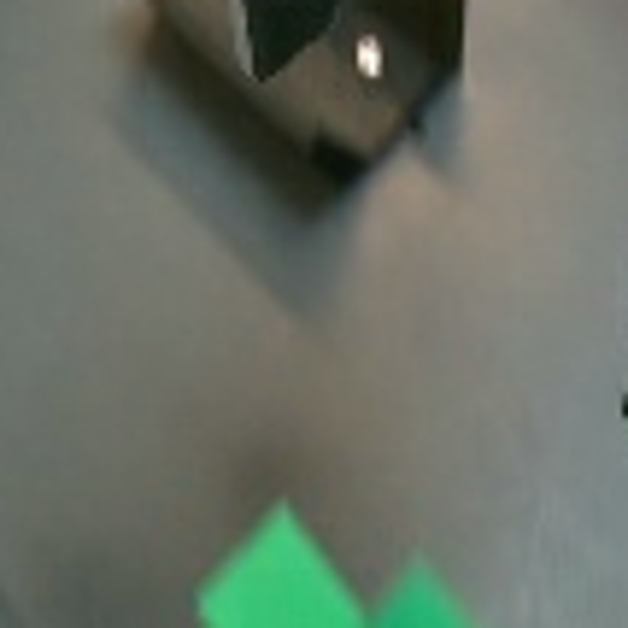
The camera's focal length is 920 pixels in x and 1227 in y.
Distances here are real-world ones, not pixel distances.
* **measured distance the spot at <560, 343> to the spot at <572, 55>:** 0.109 meters
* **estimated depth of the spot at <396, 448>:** 0.304 meters
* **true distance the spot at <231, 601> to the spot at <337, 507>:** 0.067 meters
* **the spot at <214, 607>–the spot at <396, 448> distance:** 0.089 meters
